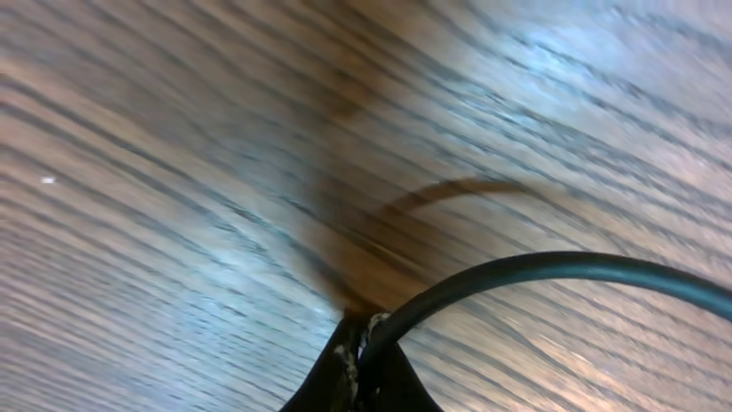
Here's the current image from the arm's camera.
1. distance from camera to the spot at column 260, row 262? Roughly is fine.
Estimated at 0.09 m.
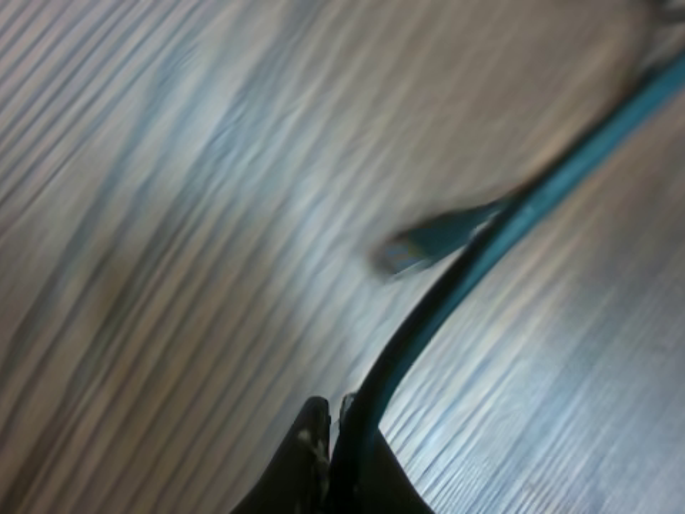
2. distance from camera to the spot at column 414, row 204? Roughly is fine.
Estimated at 0.17 m.
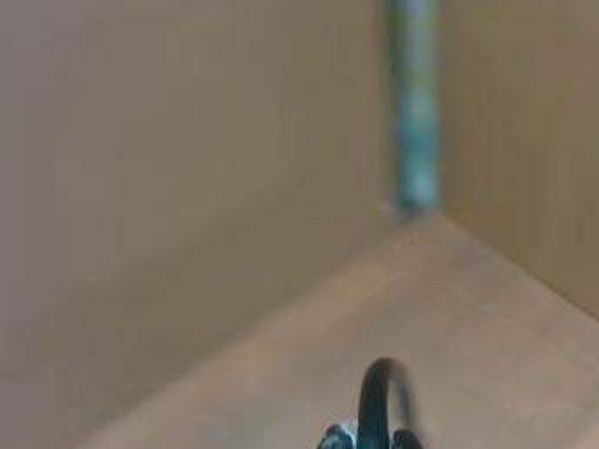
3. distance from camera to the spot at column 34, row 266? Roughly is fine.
Estimated at 0.54 m.
